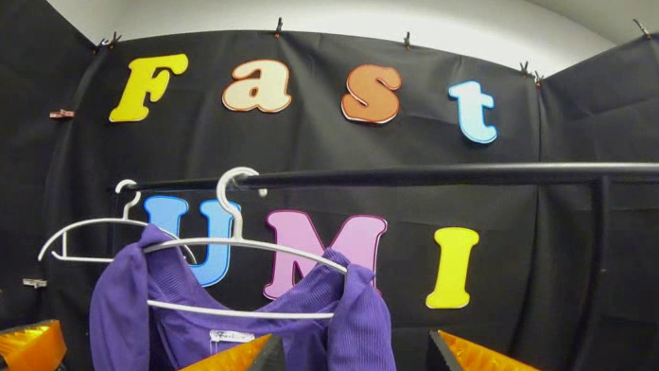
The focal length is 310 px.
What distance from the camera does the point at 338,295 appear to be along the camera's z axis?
350 millimetres

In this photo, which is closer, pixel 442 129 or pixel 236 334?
pixel 236 334

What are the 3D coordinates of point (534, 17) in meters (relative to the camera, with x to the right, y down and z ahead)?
(1.539, -1.525, 1.595)

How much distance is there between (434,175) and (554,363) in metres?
1.019

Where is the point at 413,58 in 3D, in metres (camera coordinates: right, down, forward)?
(0.309, -0.553, 1.029)

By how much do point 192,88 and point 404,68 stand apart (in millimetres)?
754

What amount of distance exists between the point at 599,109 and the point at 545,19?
1.689 meters

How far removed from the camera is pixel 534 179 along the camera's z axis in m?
0.174

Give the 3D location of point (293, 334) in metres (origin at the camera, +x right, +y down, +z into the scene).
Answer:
(-0.050, 0.215, 0.344)

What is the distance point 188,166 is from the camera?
857mm

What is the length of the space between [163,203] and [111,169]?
0.284m

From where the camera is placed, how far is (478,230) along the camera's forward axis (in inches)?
34.37

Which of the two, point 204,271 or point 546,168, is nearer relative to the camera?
point 546,168

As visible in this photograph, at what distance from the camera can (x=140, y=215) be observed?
80.9 centimetres

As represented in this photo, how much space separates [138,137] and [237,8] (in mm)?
977

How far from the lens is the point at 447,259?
0.840 metres

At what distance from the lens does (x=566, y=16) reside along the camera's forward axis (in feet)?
5.316

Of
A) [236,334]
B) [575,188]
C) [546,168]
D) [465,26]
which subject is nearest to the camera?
[546,168]

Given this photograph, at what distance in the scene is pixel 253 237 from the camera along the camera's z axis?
2.669 ft

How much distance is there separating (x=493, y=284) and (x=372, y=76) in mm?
896

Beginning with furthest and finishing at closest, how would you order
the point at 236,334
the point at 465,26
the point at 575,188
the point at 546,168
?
1. the point at 465,26
2. the point at 575,188
3. the point at 236,334
4. the point at 546,168

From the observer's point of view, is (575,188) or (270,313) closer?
(270,313)

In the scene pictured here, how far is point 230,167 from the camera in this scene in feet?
2.844
